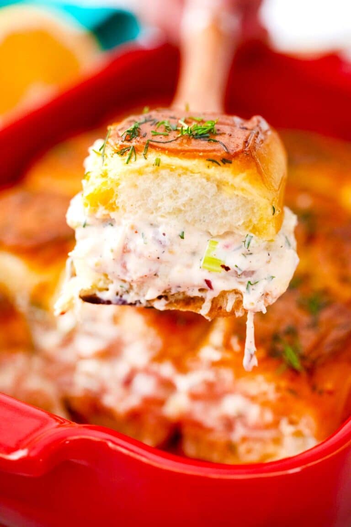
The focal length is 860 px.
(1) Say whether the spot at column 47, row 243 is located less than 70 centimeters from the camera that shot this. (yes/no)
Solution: yes
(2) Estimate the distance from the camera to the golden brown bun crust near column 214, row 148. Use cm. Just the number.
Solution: 24.7
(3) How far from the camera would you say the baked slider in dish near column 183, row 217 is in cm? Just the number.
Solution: 25.3
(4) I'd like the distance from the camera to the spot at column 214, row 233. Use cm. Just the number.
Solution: 25.2
